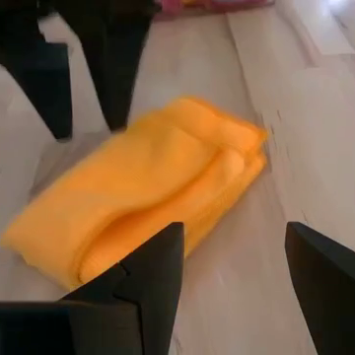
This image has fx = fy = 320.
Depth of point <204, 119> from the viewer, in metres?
0.244
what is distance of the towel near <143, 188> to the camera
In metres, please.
0.208
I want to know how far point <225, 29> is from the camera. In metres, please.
0.388
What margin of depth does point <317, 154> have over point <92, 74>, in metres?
0.060
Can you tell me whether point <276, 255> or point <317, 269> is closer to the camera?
point <317, 269>
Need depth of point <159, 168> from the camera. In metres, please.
0.222
